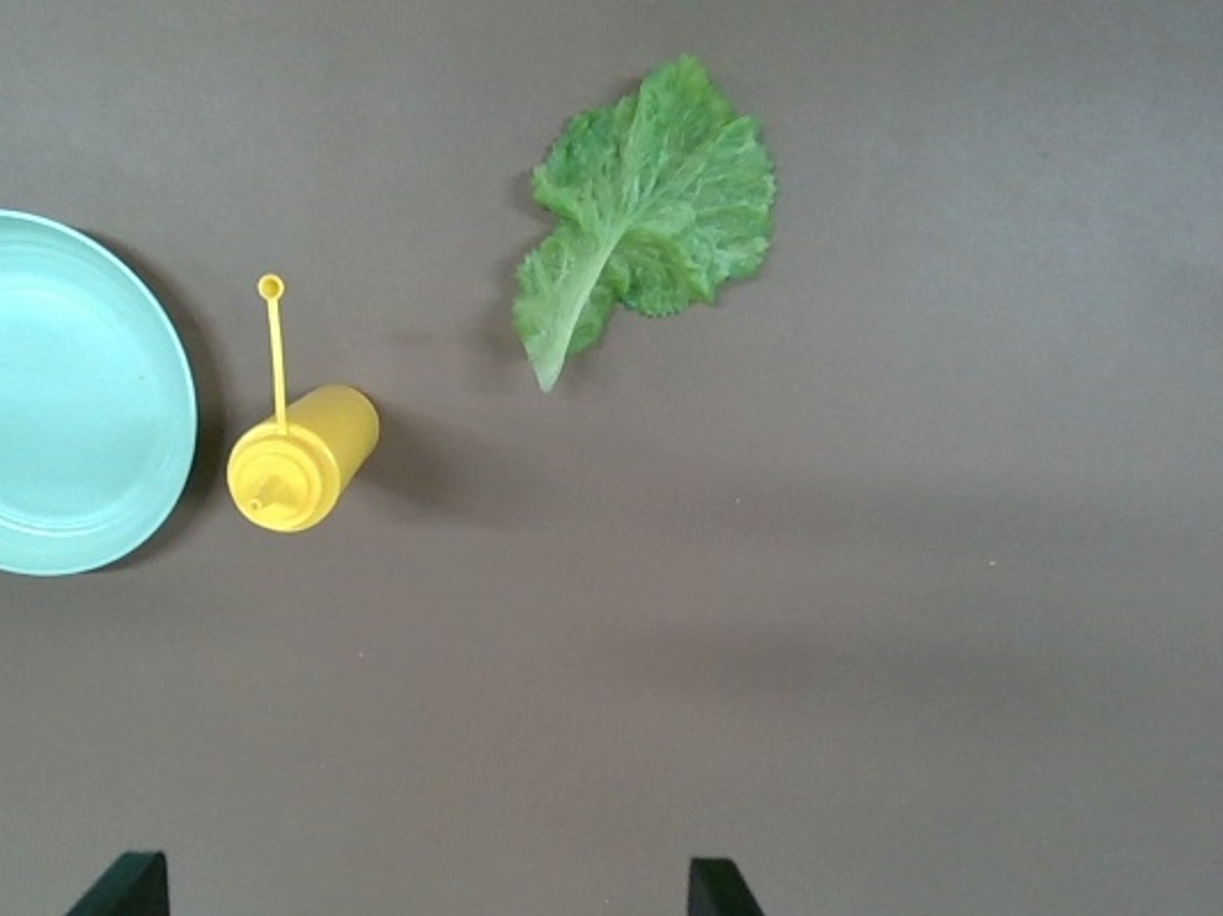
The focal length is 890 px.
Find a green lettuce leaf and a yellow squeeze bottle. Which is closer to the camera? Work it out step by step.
Green lettuce leaf: pixel (659, 177), depth ≈ 44.6 cm
Yellow squeeze bottle: pixel (292, 464), depth ≈ 36.1 cm
Compare the depths: 36.1 < 44.6
Closer to the camera: yellow squeeze bottle
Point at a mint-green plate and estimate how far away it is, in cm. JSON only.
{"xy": [17, 384], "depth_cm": 50.0}
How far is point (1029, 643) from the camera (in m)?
0.530
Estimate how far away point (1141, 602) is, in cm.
52.0
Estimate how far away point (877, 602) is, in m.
0.525
